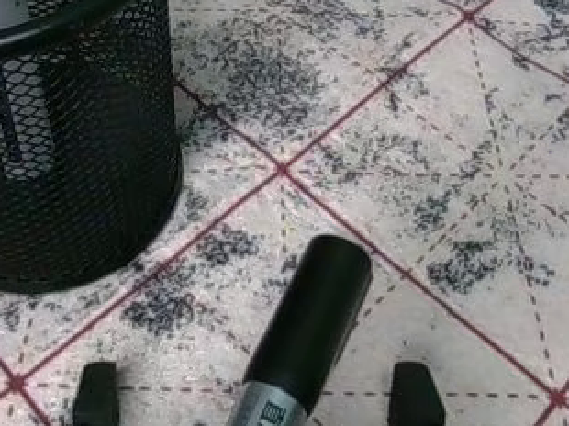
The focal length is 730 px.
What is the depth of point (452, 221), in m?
0.216
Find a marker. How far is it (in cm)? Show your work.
Location: (285, 364)
Edges: (244, 380), (310, 411)
Apparent span = √((310 − 244)² + (411 − 380)²) = 73 px
True span ≈ 1.7 cm
Depth = focal length × true span / apparent span = 730 × 1.7 / 73 = 17.0 cm
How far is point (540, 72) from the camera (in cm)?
25.2
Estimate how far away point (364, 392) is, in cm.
18.5
